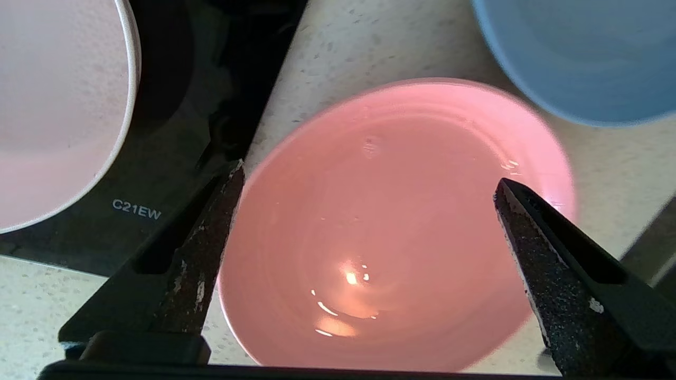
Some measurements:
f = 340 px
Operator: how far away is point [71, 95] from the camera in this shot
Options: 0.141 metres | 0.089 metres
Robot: 0.141 metres
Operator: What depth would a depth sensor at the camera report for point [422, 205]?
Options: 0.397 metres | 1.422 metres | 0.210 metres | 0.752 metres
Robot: 0.210 metres
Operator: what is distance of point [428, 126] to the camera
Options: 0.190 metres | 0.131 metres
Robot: 0.190 metres
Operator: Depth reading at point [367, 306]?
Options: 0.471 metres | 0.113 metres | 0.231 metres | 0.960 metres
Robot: 0.231 metres
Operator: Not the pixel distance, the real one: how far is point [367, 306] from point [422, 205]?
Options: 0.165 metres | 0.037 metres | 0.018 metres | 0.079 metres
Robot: 0.079 metres
